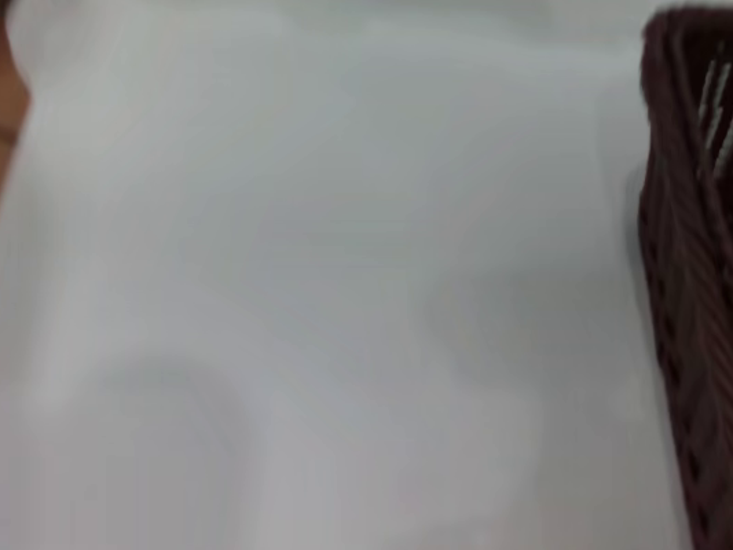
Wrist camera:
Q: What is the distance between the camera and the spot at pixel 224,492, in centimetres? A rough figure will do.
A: 35 centimetres
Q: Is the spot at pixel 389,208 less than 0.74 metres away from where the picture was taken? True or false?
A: True
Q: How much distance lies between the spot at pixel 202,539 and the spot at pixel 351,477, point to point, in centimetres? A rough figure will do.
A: 7 centimetres
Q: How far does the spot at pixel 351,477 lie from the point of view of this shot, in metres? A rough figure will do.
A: 0.36 metres
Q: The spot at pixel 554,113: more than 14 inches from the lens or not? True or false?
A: True
